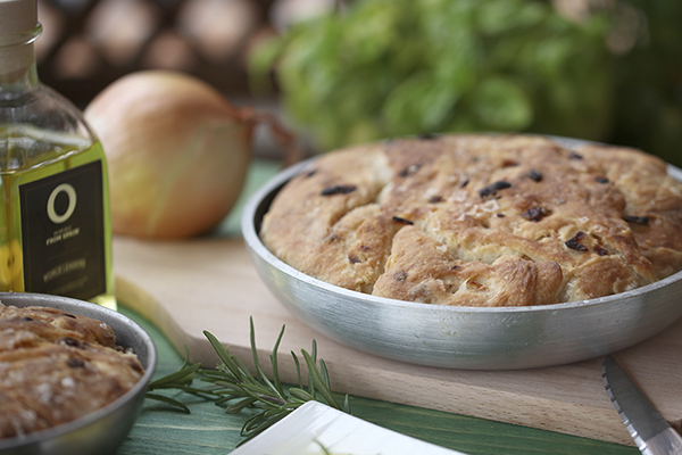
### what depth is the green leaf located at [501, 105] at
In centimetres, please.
Depth: 65.5 centimetres.

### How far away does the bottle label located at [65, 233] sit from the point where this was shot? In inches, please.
That's 18.5 inches.

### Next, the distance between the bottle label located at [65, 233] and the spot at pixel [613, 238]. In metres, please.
Around 0.250 metres.

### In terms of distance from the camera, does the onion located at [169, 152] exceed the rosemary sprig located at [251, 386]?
Yep.

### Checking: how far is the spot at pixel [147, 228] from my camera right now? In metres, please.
That's 0.598 metres.

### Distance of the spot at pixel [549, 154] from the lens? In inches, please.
20.2 inches.

